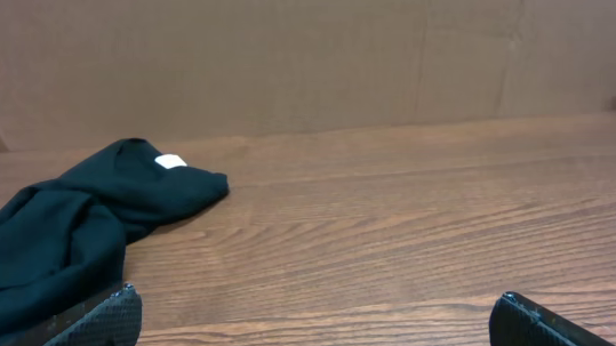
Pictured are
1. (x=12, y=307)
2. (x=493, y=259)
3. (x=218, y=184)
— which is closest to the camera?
(x=12, y=307)

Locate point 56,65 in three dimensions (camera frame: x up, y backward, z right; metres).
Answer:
(0.153, -0.537, -0.359)

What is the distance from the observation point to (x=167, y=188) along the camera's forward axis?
0.428m

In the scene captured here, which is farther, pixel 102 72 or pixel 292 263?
pixel 102 72

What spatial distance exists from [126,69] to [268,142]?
9.07 inches

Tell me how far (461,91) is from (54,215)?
584 mm

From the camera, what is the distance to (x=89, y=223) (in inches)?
14.76

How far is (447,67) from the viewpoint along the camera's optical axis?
1.915 feet

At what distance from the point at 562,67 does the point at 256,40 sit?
1.641 feet

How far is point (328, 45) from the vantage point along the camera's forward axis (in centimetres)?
54.9

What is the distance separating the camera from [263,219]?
0.411 meters

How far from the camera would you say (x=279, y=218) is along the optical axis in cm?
40.9

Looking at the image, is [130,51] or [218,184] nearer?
[218,184]

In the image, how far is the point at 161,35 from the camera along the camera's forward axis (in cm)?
52.6

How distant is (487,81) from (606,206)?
279 mm

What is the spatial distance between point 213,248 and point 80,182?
173 millimetres

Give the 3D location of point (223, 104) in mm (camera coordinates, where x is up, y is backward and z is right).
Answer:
(107, -587, -132)

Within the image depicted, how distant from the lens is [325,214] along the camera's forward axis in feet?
1.356

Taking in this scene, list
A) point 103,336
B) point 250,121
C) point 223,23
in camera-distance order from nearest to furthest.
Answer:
point 103,336, point 223,23, point 250,121

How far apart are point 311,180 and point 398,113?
23.1 cm

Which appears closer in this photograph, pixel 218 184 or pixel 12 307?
pixel 12 307

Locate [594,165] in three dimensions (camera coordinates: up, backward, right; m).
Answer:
(0.011, -0.473, 0.378)

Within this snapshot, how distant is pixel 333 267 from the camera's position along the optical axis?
340 millimetres
